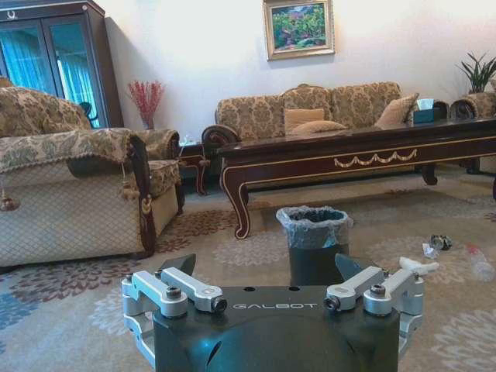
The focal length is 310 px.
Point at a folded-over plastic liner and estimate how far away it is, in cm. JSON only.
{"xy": [312, 228], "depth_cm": 100.4}
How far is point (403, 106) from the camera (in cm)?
298.3
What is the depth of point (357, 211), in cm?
198.6
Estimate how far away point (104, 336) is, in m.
0.97
